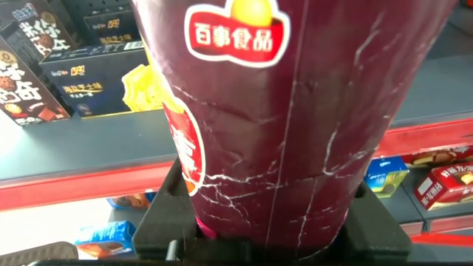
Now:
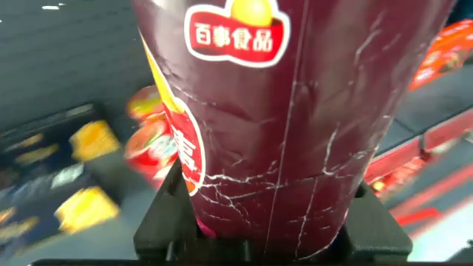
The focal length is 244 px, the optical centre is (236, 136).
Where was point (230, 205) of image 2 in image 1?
on the gripper
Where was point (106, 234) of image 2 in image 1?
[160, 119]
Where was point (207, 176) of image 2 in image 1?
on the gripper
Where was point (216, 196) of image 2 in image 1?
on the gripper
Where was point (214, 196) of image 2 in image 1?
on the gripper
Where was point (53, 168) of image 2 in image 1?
[128, 61]
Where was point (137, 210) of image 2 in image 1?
hidden
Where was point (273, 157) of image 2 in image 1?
on the gripper
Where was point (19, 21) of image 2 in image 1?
out of view
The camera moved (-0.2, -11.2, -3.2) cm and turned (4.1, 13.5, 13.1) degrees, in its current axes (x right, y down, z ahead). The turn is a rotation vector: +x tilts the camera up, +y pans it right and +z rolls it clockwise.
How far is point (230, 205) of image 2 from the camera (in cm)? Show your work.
Match in image 1: it moves with the camera, so can't triangulate
Depth ≈ 6.0 cm
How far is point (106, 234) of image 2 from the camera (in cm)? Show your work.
Match in image 1: (160, 119)
Lens distortion: small
Without the rotation = (160, 119) rotated by (-4.1, -13.5, -13.1) degrees = (91, 162)
Disparity in y = 162 - 234 = -72 px
Pixels from centre = 162 - 136 = 26 px
Depth = (focal length · move down - pixels from centre · move ahead) / disparity = (244 · (-11.2) - 26 · (-3.2)) / (-72) = (-2732.8 - (-83.2)) / (-72) = -2649.6 / (-72) = 36.8 cm
